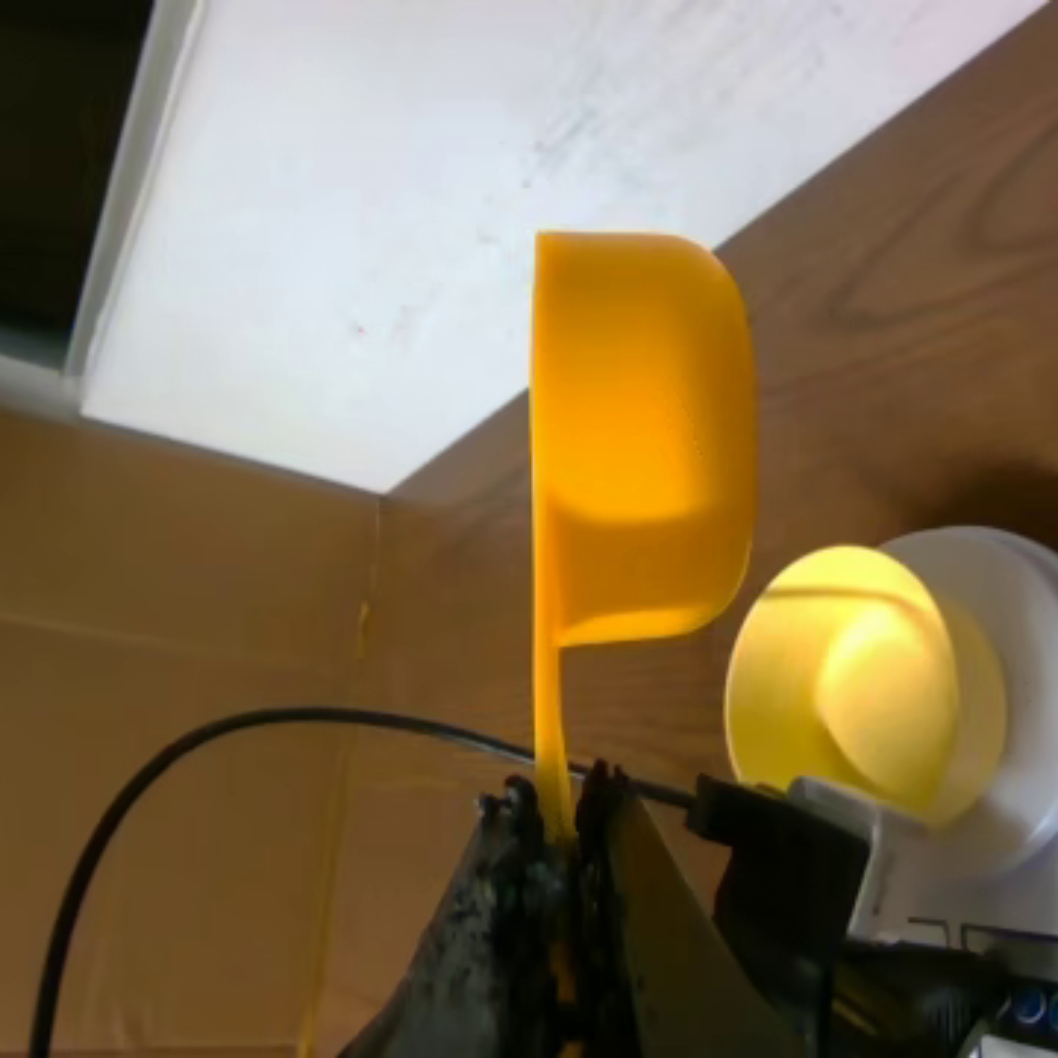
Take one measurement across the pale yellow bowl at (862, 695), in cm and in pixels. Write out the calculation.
True span ≈ 11.4 cm
Edges: (737, 649), (1003, 710)
Span in pixels = √((1003 − 737)² + (710 − 649)²) = 273 px
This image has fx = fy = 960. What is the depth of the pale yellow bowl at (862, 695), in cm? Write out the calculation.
Distance from the camera = focal length × true span / span in pixels = 960 × 11.4 / 273 = 40.1 cm
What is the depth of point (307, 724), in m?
1.038
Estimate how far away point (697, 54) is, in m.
0.505
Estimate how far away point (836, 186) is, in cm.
56.2
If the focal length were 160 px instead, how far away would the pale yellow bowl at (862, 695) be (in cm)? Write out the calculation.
Distance from the camera = focal length × true span / span in pixels = 160 × 11.4 / 273 = 6.7 cm
